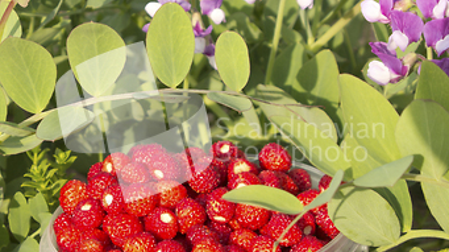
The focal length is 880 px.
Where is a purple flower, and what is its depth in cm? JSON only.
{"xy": [385, 1], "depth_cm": 34.2}
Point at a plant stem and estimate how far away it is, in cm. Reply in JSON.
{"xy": [277, 34], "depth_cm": 41.0}
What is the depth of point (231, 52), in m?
0.35
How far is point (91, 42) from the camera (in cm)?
34.1
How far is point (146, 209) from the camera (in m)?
0.36
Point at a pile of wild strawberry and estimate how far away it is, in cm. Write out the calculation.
Pixel: (186, 215)
Endpoints: (54, 223), (325, 210)
Size in pixels = √((325 - 54)² + (223 - 210)²) = 271 px
Actual size ≈ 11.2 cm
Depth = focal length × actual size / size in pixels = 880 × 11.2 / 271 = 36.4 cm
